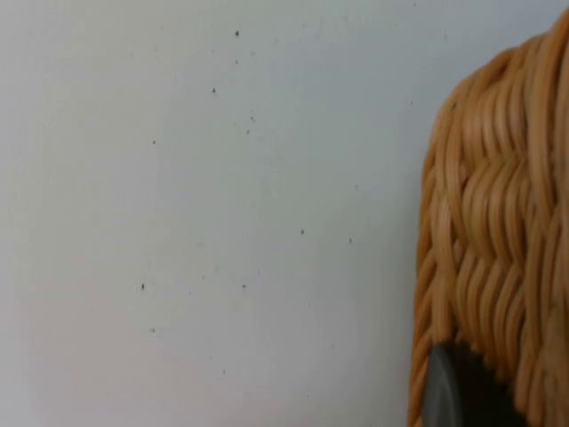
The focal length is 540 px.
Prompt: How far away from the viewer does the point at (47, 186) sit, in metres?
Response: About 0.169 metres.

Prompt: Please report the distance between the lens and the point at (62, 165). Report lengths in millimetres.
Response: About 171 millimetres.

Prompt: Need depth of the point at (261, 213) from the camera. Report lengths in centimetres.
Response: About 20.5 centimetres.

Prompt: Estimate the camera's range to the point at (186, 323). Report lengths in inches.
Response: About 7.5 inches.

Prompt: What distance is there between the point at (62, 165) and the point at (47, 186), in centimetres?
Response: About 0.8 centimetres.

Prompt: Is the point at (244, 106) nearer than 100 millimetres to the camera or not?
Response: Nope.

